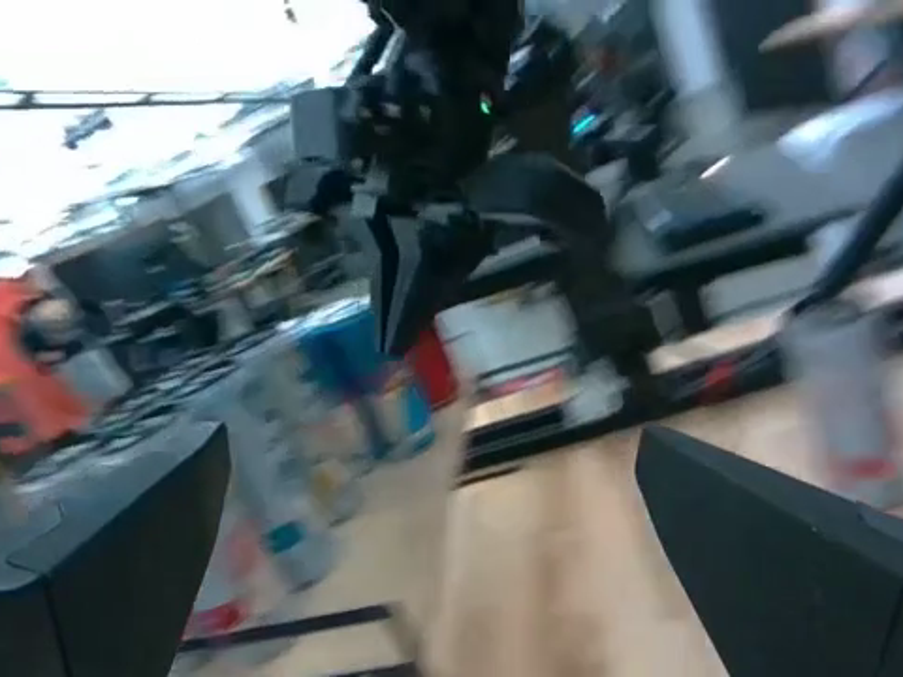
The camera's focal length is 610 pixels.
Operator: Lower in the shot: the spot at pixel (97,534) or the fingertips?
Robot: the spot at pixel (97,534)
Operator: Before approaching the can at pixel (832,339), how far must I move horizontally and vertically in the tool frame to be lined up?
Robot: right by 29.8 centimeters, down by 8.2 centimeters
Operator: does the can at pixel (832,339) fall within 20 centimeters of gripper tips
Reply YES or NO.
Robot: NO
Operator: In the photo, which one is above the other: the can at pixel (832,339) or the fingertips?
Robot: the can at pixel (832,339)
